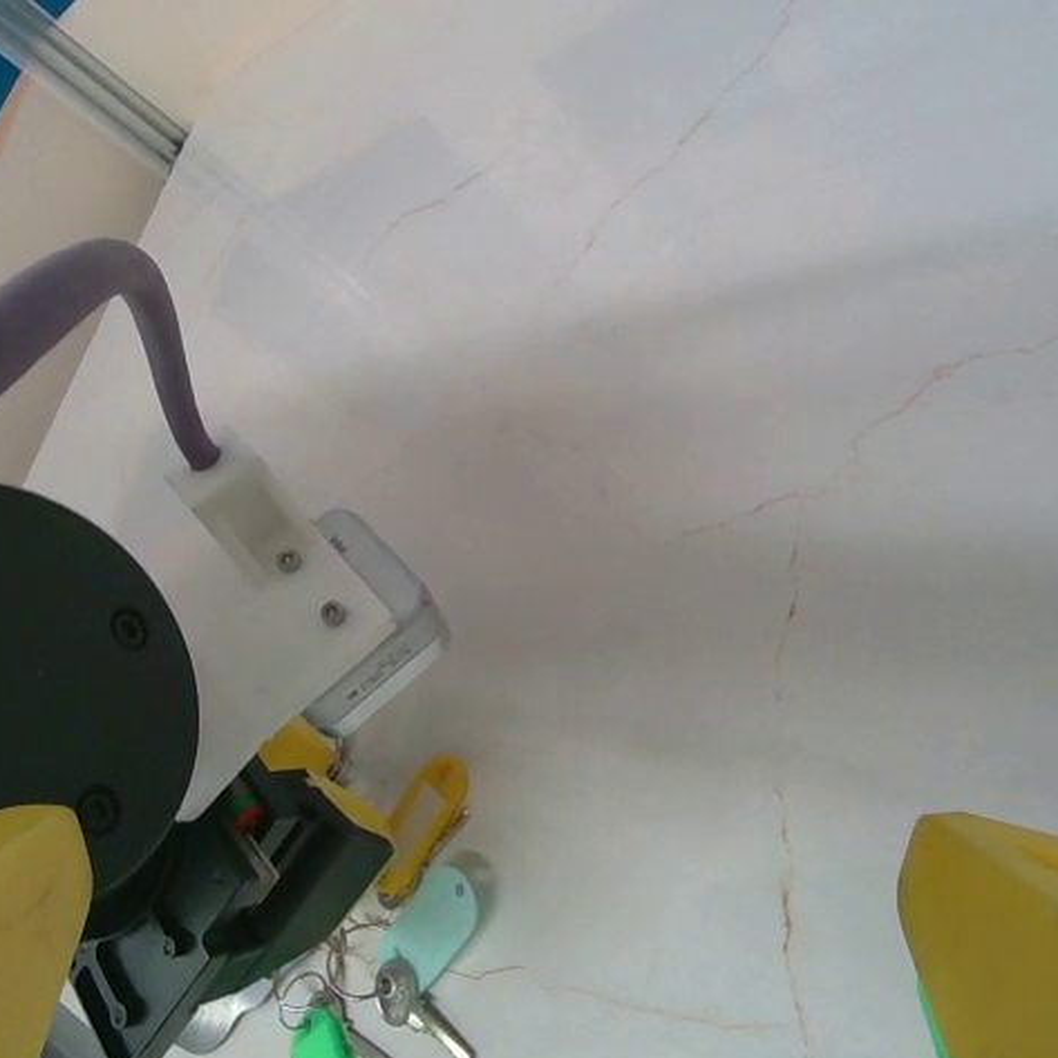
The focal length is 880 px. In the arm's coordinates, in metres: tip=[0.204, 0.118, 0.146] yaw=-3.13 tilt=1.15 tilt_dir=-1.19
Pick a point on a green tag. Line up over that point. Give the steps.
Green tag: pixel (314, 1041)
Where the gripper would land: (899, 962)
Gap right in the image ≈ -0.178 m
Gap up in the image ≈ -0.012 m
Image right, in the arm's axes = (cos(yaw), sin(yaw)) = (cos(-3.13), sin(-3.13)) = (-1.000, -0.012)
Image up, in the arm's axes = (-sin(yaw), cos(yaw)) = (0.012, -1.000)
Move = gap right × image right + gap up × image up = -0.178 × (-1.000, -0.012) + (-0.012) × (0.012, -1.000) = (0.178, 0.014) m
Target = tip + move = (0.204, 0.118) + (0.178, 0.014) = (0.382, 0.132) m
Length of the move = √(0.178² + 0.014²) = 0.179 m
Already lined up (within 0.02 m)? 0.179 ≥ 0.02, so no
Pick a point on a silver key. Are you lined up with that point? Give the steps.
Silver key: pixel (403, 1005)
Where the gripper would land: (899, 962)
Gap right in the image ≈ -0.144 m
Gap up in the image ≈ -0.003 m
Image right, in the arm's axes = (cos(yaw), sin(yaw)) = (cos(-3.13), sin(-3.13)) = (-1.000, -0.012)
Image up, in the arm's axes = (-sin(yaw), cos(yaw)) = (0.012, -1.000)
Move = gap right × image right + gap up × image up = -0.144 × (-1.000, -0.012) + (-0.003) × (0.012, -1.000) = (0.144, 0.005) m
Target = tip + move = (0.204, 0.118) + (0.144, 0.005) = (0.348, 0.123) m
Length of the move = √(0.144² + 0.005²) = 0.144 m
Lined up (within 0.02 m)? 0.144 ≥ 0.02, so no
